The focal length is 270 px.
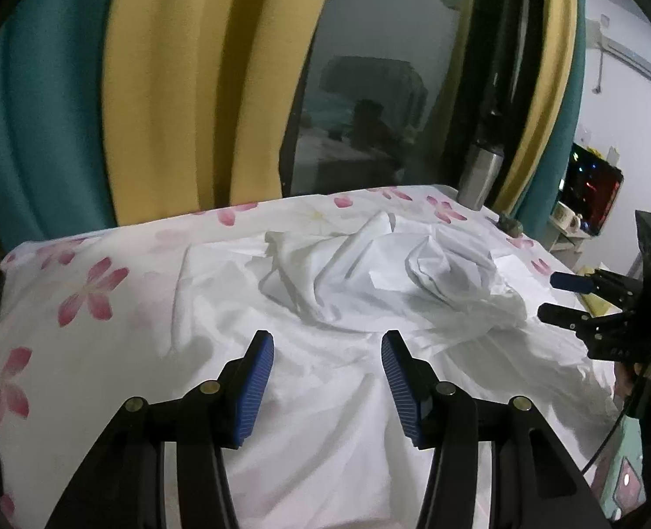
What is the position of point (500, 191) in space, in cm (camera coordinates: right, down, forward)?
(66.5, -27.8, 84.0)

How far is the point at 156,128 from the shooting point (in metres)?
0.240

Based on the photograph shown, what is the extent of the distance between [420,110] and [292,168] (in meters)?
0.714

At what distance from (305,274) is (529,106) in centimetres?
101.9

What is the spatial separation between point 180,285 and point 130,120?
20.5cm

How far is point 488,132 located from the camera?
795mm

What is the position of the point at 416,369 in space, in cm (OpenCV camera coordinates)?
(3.2, 3.7, 8.6)

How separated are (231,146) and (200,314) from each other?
0.786 ft

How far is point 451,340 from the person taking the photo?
9.35 inches

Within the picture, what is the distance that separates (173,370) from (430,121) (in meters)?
1.148

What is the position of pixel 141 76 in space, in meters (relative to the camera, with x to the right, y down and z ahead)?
(-0.202, -0.205, 0.185)

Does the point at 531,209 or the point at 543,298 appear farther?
the point at 531,209

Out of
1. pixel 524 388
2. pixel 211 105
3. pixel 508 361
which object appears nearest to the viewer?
pixel 524 388

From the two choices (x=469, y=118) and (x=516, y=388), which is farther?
(x=469, y=118)

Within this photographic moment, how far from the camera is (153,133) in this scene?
24.2cm

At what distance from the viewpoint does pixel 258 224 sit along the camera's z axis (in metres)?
0.361

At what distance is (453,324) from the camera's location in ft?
0.836

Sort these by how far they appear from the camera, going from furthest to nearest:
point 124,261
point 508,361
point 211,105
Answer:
point 211,105
point 124,261
point 508,361

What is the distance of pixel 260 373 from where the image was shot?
0.095 meters

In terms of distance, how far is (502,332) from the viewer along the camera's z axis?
0.251 metres

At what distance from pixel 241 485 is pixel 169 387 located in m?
0.088

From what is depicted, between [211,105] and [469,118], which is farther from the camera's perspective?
[469,118]

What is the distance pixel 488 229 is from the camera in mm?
478
